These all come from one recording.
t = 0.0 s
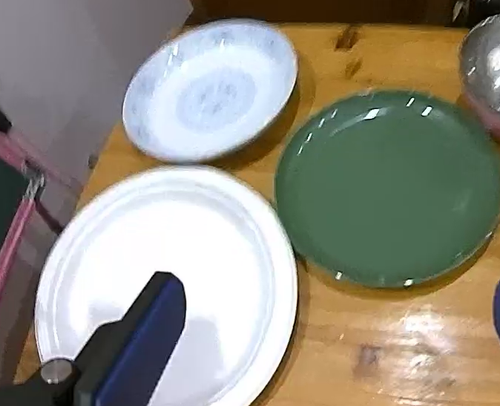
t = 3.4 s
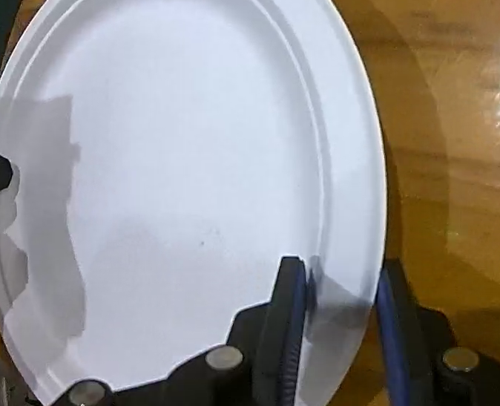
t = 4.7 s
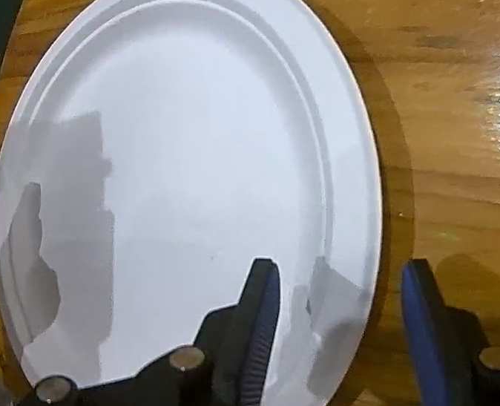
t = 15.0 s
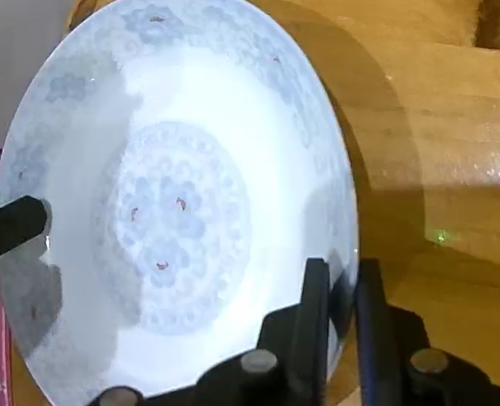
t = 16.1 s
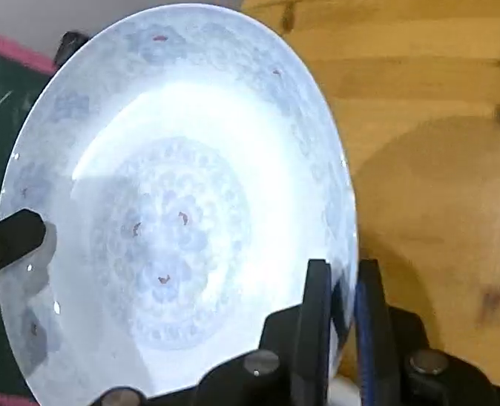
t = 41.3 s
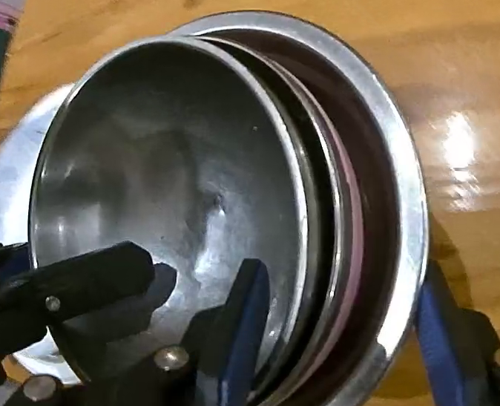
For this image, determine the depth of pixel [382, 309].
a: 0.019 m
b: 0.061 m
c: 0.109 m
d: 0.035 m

c

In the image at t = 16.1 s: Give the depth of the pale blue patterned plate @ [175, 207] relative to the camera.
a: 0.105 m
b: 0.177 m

b

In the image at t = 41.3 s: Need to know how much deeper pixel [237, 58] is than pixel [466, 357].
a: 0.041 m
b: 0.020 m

a

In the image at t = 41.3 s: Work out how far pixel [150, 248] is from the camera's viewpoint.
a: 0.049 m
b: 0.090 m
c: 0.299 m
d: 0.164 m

d

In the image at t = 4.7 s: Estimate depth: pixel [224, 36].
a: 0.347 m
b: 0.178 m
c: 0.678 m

b

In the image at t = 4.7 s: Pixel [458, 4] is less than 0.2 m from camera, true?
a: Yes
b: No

a

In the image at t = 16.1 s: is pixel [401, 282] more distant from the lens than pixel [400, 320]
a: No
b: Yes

b

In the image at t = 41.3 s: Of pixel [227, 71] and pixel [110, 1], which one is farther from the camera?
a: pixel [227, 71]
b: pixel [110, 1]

b

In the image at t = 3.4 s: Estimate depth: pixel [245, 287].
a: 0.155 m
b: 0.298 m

a

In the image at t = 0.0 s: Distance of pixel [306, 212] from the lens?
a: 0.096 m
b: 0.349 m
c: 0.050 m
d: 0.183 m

b

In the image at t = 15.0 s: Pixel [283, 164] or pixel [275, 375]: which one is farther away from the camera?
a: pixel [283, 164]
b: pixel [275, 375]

a

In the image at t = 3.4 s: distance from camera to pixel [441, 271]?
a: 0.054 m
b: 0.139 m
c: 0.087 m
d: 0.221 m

b

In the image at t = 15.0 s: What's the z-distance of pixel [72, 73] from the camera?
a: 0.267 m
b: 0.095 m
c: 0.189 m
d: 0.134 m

c

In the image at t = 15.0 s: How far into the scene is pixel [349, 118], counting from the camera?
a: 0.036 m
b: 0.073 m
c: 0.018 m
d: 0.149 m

d

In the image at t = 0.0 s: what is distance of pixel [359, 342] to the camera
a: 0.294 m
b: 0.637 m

a

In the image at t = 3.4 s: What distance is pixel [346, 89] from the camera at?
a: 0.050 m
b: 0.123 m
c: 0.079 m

b

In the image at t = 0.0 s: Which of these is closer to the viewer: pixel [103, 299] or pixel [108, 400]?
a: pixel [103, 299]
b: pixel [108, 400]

b

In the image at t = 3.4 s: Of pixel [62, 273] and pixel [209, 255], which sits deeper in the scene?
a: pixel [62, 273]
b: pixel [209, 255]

a

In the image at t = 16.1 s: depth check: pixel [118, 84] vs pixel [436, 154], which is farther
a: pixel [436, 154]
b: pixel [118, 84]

a

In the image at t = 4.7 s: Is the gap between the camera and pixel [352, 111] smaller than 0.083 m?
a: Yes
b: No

b

